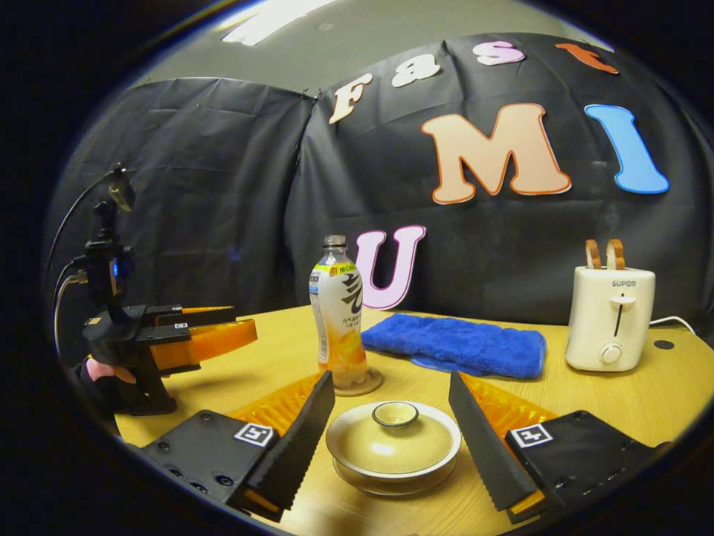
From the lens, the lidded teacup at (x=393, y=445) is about 11.7 cm away.
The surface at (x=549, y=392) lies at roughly 19.1 cm from the camera.
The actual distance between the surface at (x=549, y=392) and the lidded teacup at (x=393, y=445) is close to 24.0 cm.
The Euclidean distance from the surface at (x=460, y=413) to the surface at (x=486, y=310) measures 58.7 cm.
